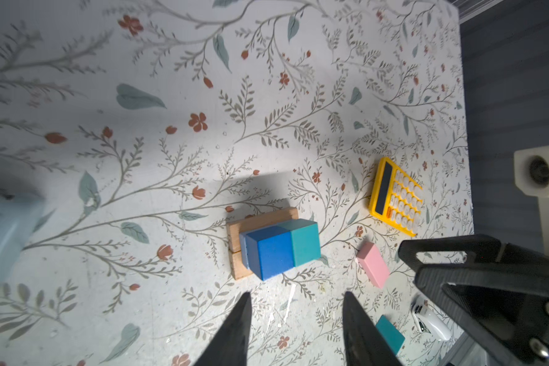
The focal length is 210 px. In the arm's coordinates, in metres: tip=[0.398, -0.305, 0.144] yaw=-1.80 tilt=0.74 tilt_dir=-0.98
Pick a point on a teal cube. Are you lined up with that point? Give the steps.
Teal cube: pixel (303, 228)
Where the gripper would land, going straight down: (224, 248)
Error right in the image ≈ 0.053 m
Error up in the image ≈ 0.021 m
Image right, in the arm's axes = (cos(yaw), sin(yaw)) = (cos(-1.80), sin(-1.80)) = (-0.227, -0.974)
Image up, in the arm's axes = (-sin(yaw), cos(yaw)) = (0.974, -0.227)
Move = error right × image right + error up × image up = 0.053 × (-0.227, -0.974) + 0.021 × (0.974, -0.227) = (0.008, -0.056) m
New position = tip + move = (0.398, -0.305) + (0.008, -0.056) = (0.406, -0.361) m
Length of the move = √(0.008² + (-0.056)²) = 0.057 m
Lined up (within 0.02 m)? 0.057 ≥ 0.02, so no
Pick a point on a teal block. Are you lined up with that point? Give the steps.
Teal block: pixel (394, 337)
Where the gripper would land, going straight down: (224, 248)
Error right in the image ≈ 0.246 m
Error up in the image ≈ -0.153 m
Image right, in the arm's axes = (cos(yaw), sin(yaw)) = (cos(-1.80), sin(-1.80)) = (-0.227, -0.974)
Image up, in the arm's axes = (-sin(yaw), cos(yaw)) = (0.974, -0.227)
Move = error right × image right + error up × image up = 0.246 × (-0.227, -0.974) + (-0.153) × (0.974, -0.227) = (-0.205, -0.205) m
New position = tip + move = (0.398, -0.305) + (-0.205, -0.205) = (0.193, -0.510) m
Length of the move = √((-0.205)² + (-0.205)²) = 0.290 m
Lined up (within 0.02 m)? 0.290 ≥ 0.02, so no
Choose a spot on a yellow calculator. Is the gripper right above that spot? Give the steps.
Yellow calculator: pixel (398, 196)
Where the gripper would land, going straight down: (224, 248)
Error right in the image ≈ 0.265 m
Error up in the image ≈ 0.045 m
Image right, in the arm's axes = (cos(yaw), sin(yaw)) = (cos(-1.80), sin(-1.80)) = (-0.227, -0.974)
Image up, in the arm's axes = (-sin(yaw), cos(yaw)) = (0.974, -0.227)
Move = error right × image right + error up × image up = 0.265 × (-0.227, -0.974) + 0.045 × (0.974, -0.227) = (-0.016, -0.268) m
New position = tip + move = (0.398, -0.305) + (-0.016, -0.268) = (0.382, -0.573) m
Length of the move = √((-0.016)² + (-0.268)²) = 0.268 m
Lined up (within 0.02 m)? 0.268 ≥ 0.02, so no
